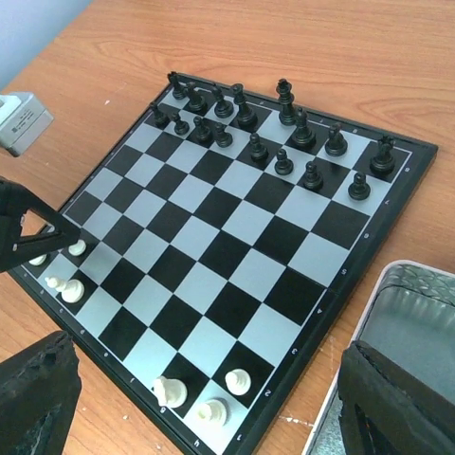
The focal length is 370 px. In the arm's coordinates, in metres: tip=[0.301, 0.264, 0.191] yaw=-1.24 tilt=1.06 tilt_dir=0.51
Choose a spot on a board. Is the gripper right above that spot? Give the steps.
Board: pixel (218, 267)
Where the gripper would land: (296, 411)
Error right in the picture: about -0.046 m
Error up in the picture: about 0.101 m
Picture right, in the arm's axes = (cos(yaw), sin(yaw)) = (cos(-1.24), sin(-1.24)) = (0.325, -0.946)
Picture up, in the arm's axes = (-sin(yaw), cos(yaw)) = (0.946, 0.325)
Move = error right * picture right + error up * picture up = -0.046 * (0.325, -0.946) + 0.101 * (0.946, 0.325) = (0.081, 0.076) m
Target = tip + move = (0.301, 0.264) + (0.081, 0.076) = (0.382, 0.340) m
Length of the move = sqrt(0.081^2 + 0.076^2) = 0.111 m
Lined up (within 0.02 m)? 0.111 >= 0.02, so no
